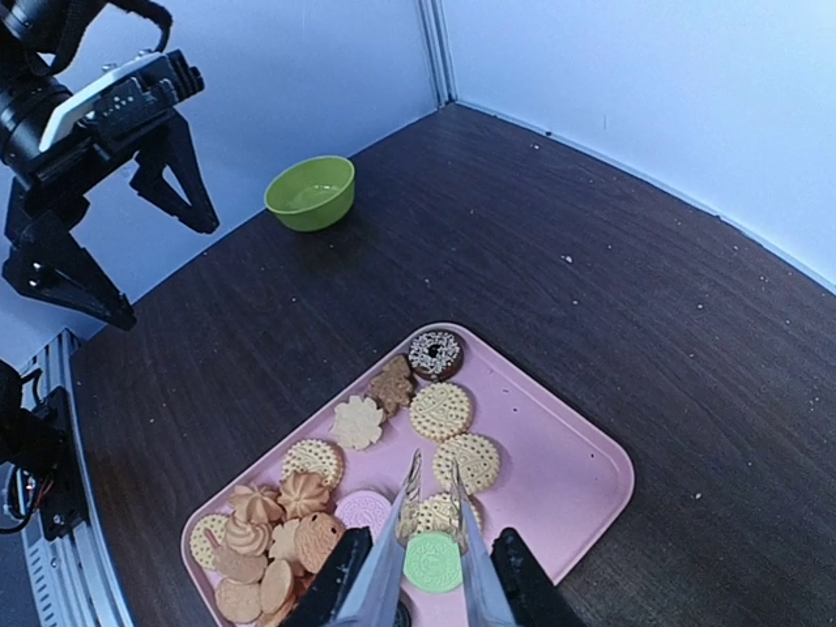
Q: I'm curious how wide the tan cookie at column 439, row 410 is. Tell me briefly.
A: The tan cookie at column 439, row 410 measures 4.7 cm across.
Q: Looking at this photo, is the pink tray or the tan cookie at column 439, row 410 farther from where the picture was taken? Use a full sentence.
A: Measured from the camera, the farther of the pink tray and the tan cookie at column 439, row 410 is the tan cookie.
